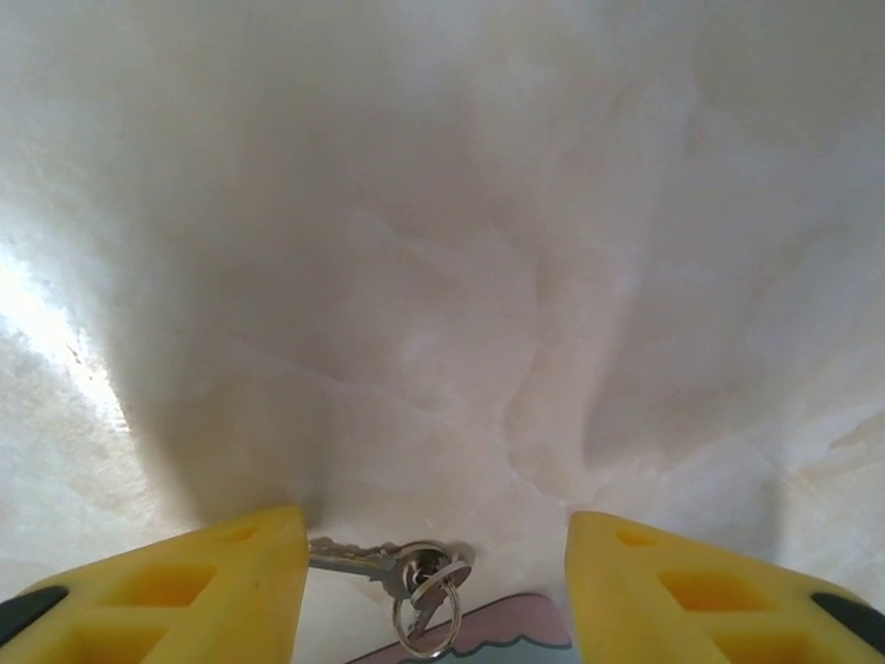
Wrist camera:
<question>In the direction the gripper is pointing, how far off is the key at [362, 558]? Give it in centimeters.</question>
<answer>0.7 centimeters</answer>
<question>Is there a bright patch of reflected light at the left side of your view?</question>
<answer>Yes, there is.</answer>
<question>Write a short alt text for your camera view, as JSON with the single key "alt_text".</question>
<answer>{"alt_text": "Keys on a metal ring between two yellow gripper fingers, beside a pink and grey item with a wavy border, on a glossy marbled surface"}</answer>
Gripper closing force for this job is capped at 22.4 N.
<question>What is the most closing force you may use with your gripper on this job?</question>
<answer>22.4 N</answer>
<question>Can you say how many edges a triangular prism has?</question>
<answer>Nine edges</answer>
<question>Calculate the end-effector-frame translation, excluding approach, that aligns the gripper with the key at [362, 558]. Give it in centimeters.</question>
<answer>left: 1.5 centimeters; down: 1.3 centimeters</answer>
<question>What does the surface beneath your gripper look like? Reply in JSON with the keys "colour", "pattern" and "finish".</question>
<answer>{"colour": "beige-grey", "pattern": "marbled", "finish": "glossy"}</answer>
